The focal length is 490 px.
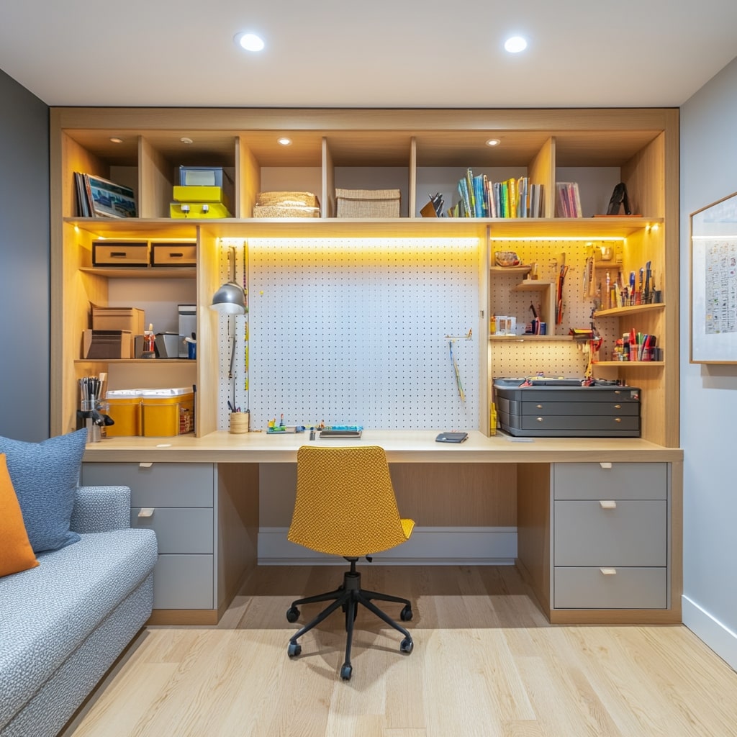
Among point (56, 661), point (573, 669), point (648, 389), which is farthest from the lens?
point (648, 389)

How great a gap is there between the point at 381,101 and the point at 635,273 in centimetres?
162

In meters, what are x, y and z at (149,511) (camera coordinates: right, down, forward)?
(-1.03, 0.67, 2.29)

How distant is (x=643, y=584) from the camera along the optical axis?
7.60 ft

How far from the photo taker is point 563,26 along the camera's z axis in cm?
185

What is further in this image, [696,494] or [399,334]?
[399,334]

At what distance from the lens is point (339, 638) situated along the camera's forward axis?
7.29 feet

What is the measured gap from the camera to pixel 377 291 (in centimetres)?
298

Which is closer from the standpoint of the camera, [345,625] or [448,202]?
[345,625]

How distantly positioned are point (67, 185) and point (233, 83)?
1.04 m

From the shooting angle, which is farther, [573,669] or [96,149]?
[96,149]

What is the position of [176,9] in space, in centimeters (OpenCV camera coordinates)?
(-69, -129, 176)

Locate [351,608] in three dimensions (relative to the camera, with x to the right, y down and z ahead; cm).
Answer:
(-7, 106, 216)

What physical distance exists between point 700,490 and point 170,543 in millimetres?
2465

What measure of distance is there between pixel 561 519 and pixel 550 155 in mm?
1815

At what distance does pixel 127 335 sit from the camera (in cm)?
267

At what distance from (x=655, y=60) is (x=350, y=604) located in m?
2.67

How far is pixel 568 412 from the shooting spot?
2.54 metres

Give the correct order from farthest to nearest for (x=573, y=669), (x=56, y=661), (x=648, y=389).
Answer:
(x=648, y=389), (x=573, y=669), (x=56, y=661)

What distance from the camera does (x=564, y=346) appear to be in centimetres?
292

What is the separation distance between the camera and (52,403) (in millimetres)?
2486

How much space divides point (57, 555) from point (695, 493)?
8.97 feet

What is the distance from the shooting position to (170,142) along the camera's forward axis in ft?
8.55
